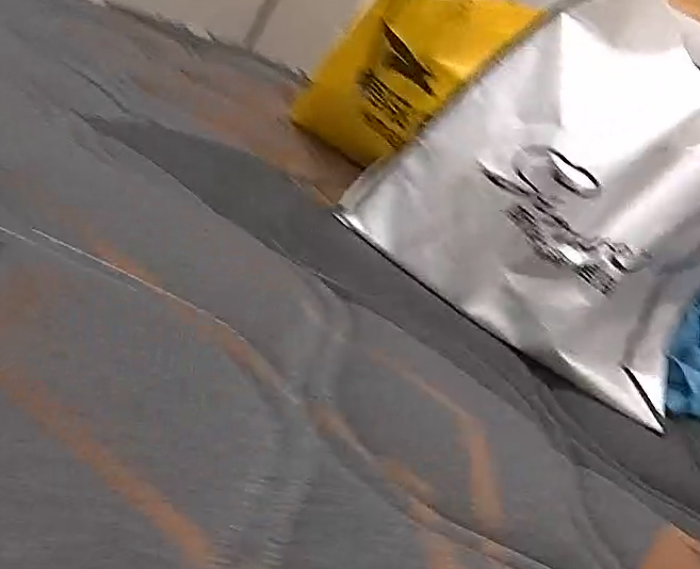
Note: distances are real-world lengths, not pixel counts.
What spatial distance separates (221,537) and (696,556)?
0.341 metres

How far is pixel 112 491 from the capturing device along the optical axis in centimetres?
26.0

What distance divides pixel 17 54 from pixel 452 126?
0.411m

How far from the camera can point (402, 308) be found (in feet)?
1.942

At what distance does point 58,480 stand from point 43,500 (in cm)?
1.3

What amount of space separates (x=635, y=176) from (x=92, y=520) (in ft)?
1.611

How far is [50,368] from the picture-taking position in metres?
0.306

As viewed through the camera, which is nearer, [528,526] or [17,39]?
[528,526]

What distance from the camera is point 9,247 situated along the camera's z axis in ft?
1.235

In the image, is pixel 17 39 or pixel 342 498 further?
pixel 17 39

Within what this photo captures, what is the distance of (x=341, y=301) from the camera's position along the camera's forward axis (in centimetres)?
54.4

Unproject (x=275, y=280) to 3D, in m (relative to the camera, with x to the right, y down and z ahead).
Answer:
(-0.047, -0.003, 0.514)

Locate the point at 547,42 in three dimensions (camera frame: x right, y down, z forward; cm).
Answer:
(16.1, -20.7, 63.9)

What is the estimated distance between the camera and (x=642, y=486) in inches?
20.82

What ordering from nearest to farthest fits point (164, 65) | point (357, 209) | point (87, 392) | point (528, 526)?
point (87, 392) → point (528, 526) → point (357, 209) → point (164, 65)

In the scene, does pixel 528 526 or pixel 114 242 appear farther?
pixel 114 242

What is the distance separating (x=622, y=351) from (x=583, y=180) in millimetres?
167

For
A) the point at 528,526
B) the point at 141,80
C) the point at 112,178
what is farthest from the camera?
the point at 141,80

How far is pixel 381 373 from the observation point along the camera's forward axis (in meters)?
0.463

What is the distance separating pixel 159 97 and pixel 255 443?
56.1cm

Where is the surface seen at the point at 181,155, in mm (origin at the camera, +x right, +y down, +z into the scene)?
(-141, -112, 666)

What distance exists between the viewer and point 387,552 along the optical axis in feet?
1.020

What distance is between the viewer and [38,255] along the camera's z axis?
38.6 cm
